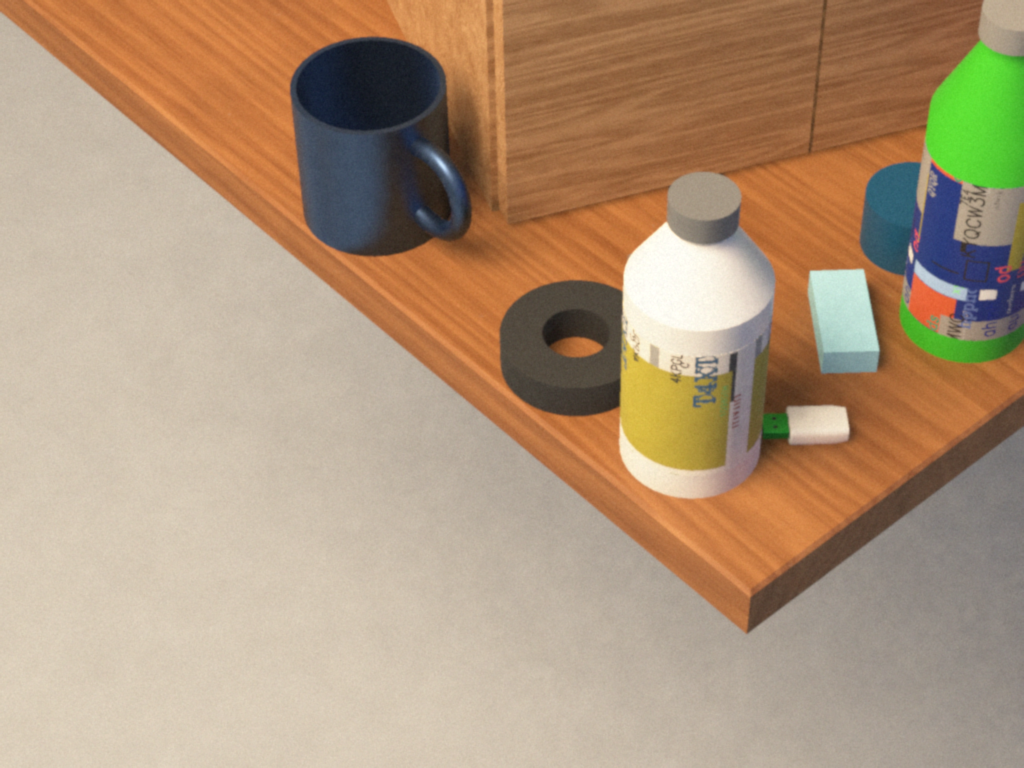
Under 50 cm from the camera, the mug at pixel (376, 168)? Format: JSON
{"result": false}

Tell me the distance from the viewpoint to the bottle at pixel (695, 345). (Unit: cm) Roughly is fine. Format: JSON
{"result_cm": 93}

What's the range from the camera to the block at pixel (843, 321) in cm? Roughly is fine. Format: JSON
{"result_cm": 106}

